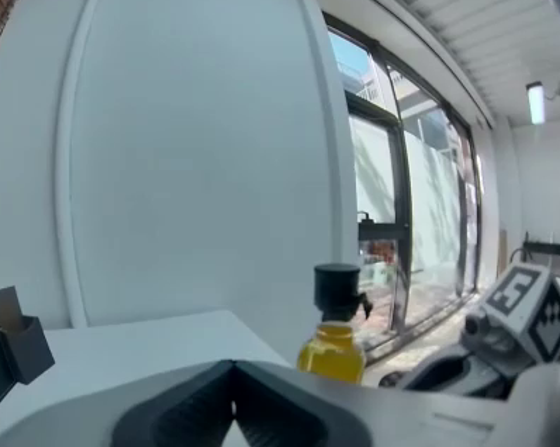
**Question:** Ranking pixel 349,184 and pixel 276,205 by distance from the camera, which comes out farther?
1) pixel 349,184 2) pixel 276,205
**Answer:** 1

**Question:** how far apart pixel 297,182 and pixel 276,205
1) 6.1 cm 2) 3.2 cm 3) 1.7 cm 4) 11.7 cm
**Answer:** 4

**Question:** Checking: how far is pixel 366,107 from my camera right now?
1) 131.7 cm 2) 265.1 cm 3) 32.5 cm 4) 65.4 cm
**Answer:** 1

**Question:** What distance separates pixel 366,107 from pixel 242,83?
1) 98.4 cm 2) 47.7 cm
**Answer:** 1

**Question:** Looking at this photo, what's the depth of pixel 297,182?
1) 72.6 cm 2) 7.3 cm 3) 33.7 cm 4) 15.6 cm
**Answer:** 1

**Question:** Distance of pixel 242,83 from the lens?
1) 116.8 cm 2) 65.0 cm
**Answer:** 2

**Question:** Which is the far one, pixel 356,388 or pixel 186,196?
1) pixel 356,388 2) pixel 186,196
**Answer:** 2

